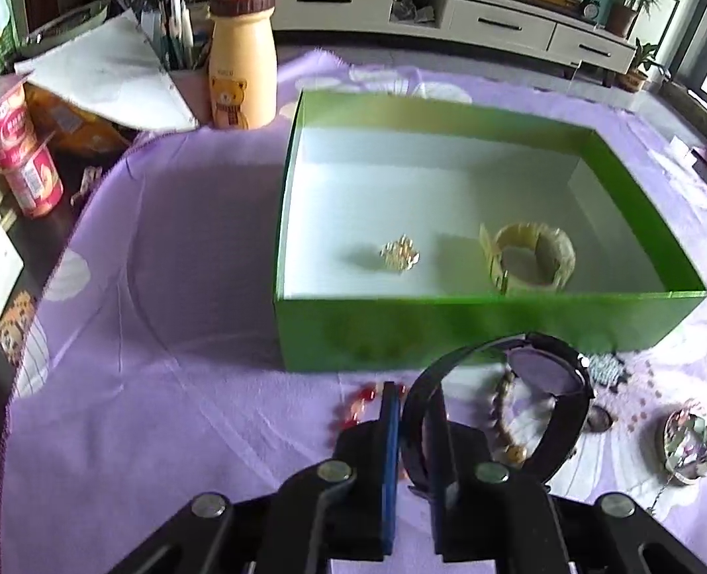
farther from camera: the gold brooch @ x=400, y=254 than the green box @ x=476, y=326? Yes.
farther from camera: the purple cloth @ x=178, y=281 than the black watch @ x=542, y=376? Yes.
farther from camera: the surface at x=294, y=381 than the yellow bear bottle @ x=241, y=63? No.
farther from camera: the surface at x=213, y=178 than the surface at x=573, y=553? Yes.
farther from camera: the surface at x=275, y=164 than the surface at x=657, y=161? No.
